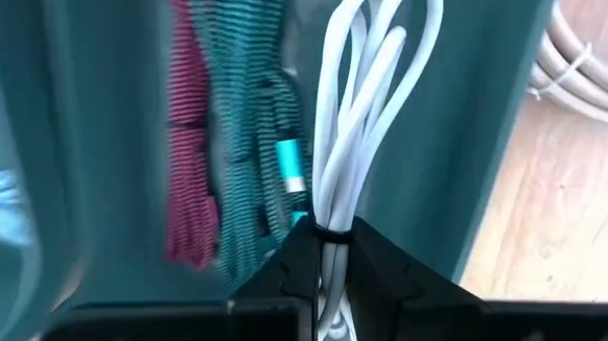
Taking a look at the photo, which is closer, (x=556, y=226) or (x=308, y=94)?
(x=308, y=94)

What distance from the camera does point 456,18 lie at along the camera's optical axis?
136mm

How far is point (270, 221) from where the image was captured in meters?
0.157

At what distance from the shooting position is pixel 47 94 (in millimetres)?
141

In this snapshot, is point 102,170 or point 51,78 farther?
point 102,170

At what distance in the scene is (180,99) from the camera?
0.154 m

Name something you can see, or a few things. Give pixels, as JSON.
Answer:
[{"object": "bundled white usb cable", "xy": [363, 114]}]

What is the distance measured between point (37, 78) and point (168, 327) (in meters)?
0.150

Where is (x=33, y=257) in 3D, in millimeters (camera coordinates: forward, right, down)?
(157, -129, 41)

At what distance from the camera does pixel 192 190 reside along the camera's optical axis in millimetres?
168

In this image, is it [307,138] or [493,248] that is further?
[493,248]

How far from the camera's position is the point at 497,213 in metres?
0.182

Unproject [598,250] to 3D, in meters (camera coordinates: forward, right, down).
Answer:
(0.187, 0.161, 0.044)

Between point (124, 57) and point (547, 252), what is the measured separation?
24.1 cm

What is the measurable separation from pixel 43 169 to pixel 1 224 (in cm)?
7.0

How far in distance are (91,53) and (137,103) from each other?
0.091 feet

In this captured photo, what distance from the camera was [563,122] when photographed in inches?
6.34

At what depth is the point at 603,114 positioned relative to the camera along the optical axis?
159 millimetres
